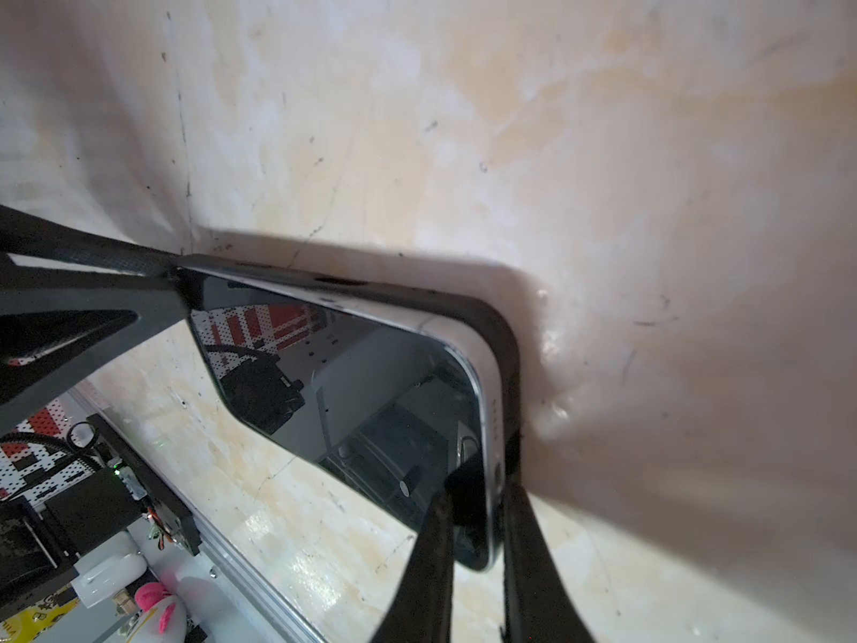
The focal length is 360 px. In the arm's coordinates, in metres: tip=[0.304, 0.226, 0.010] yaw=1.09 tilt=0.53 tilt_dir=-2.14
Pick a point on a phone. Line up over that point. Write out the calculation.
Phone: pixel (362, 371)
Where the gripper would land: (475, 519)
Error right in the image ~ -0.031 m
Error up in the image ~ 0.034 m
Image right, in the arm's axes = (cos(yaw), sin(yaw)) = (cos(1.09), sin(1.09)) = (0.462, 0.887)
Image up, in the arm's axes = (-sin(yaw), cos(yaw)) = (-0.887, 0.462)
Move = error right * image right + error up * image up = -0.031 * (0.462, 0.887) + 0.034 * (-0.887, 0.462) = (-0.044, -0.012) m
New position = tip + move = (0.304, 0.226) + (-0.044, -0.012) = (0.260, 0.214) m
Distance to move = sqrt((-0.044)**2 + (-0.012)**2) = 0.046 m
Already lined up (within 0.02 m)? 0.046 >= 0.02, so no
